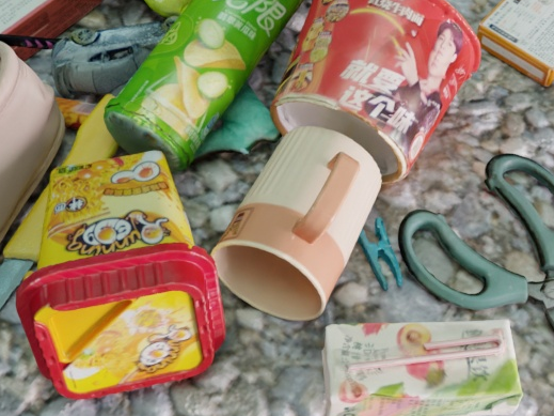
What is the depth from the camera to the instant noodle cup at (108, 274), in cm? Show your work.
Opposite edges: (121, 155), (121, 392)
True size across the line of sight: about 15.1 cm
Size in pixels = 392 - 155 = 237 px
Focal length: about 980 px
Depth = focal length * true size / size in pixels = 980 * 15.1 / 237 = 62.4 cm
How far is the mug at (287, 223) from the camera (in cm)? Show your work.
Opposite edges: (342, 134), (254, 307)
True size across the line of sight: about 12.9 cm
Size in pixels = sqrt((342 - 254)^2 + (307 - 134)^2) = 194 px
Depth = focal length * true size / size in pixels = 980 * 12.9 / 194 = 65.2 cm
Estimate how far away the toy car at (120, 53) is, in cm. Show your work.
Opposite edges: (53, 47), (165, 33)
True size across the line of sight: about 8.7 cm
Size in pixels = sqrt((165 - 53)^2 + (47 - 33)^2) = 113 px
Depth = focal length * true size / size in pixels = 980 * 8.7 / 113 = 75.5 cm
